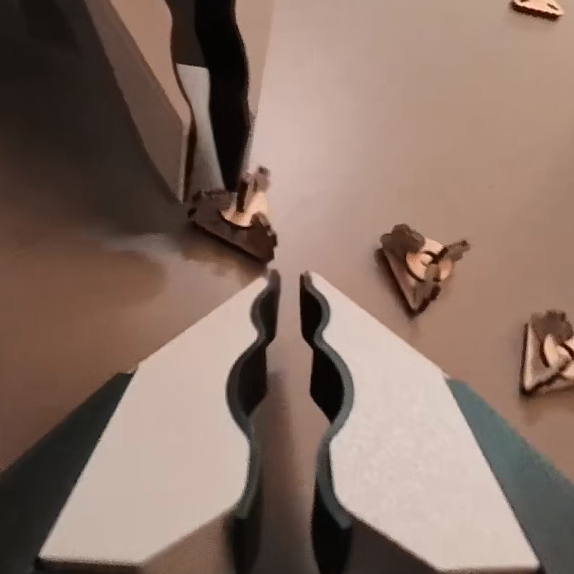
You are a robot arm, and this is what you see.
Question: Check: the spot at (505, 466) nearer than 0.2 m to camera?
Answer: Yes.

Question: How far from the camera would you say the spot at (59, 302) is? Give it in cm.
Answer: About 16 cm.

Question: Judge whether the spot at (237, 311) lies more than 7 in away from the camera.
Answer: No.

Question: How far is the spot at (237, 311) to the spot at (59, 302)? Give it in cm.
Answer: About 8 cm.

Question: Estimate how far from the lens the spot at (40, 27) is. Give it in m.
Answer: About 0.16 m.

